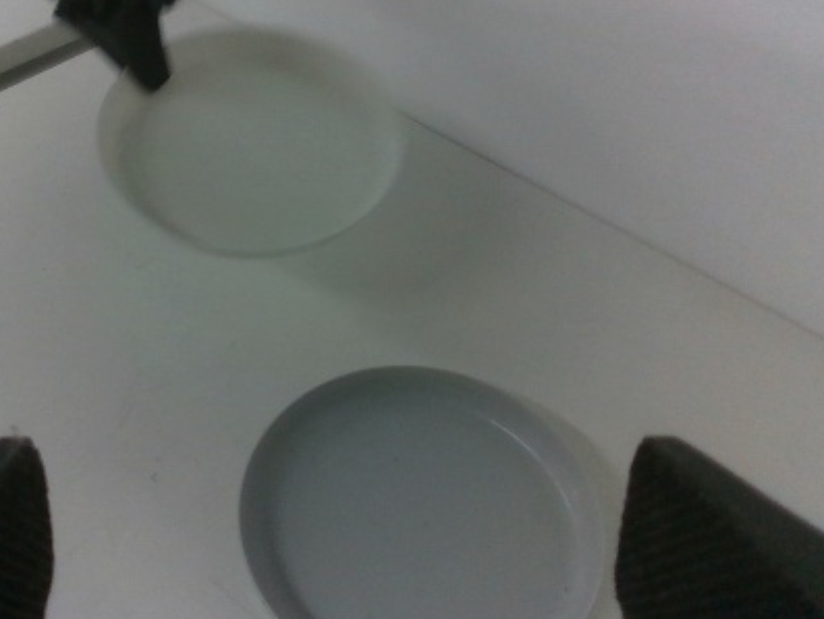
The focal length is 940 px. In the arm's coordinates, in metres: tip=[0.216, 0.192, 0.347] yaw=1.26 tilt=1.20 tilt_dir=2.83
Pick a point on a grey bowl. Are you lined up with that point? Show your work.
Grey bowl: at (424, 497)
Where the gripper would land if lowered straight down: below the image
Gap right in the image ~ 0.067 m
Gap up in the image ~ 0.225 m
Image right, in the arm's axes = (cos(yaw), sin(yaw)) = (cos(1.26), sin(1.26)) = (0.306, 0.952)
Image up, in the arm's axes = (-sin(yaw), cos(yaw)) = (-0.952, 0.306)
Move = gap right * image right + gap up * image up = 0.067 * (0.306, 0.952) + 0.225 * (-0.952, 0.306) = (-0.194, 0.133) m
Goal = tip + move = (0.216, 0.192) + (-0.194, 0.133) = (0.022, 0.325) m
Length of the move = sqrt((-0.194)**2 + 0.133**2) = 0.235 m
Lined up (within 0.02 m)? 0.235 >= 0.02, so no
